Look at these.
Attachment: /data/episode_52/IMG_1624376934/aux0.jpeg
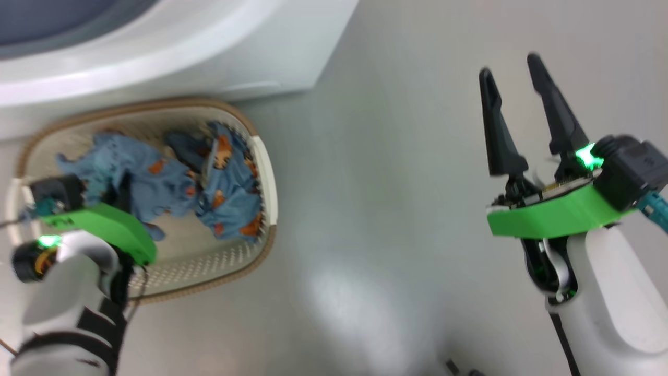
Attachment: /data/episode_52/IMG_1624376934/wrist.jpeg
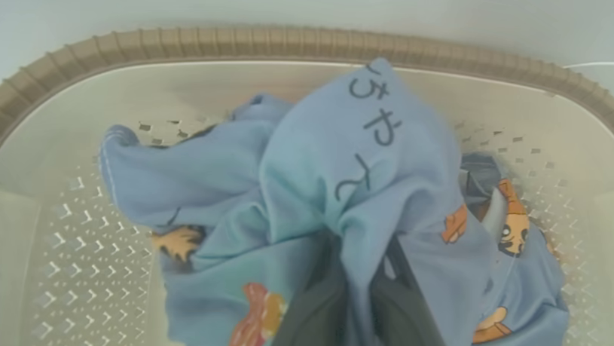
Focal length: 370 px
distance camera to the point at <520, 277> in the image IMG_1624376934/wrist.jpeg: 185 millimetres
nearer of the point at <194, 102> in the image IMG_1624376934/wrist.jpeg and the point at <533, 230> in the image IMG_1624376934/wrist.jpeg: the point at <194, 102> in the image IMG_1624376934/wrist.jpeg
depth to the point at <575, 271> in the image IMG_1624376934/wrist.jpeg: 197 millimetres
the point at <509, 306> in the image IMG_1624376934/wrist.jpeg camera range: 184 millimetres
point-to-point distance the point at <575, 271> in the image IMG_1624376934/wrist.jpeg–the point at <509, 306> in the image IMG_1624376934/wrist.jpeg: 53 millimetres
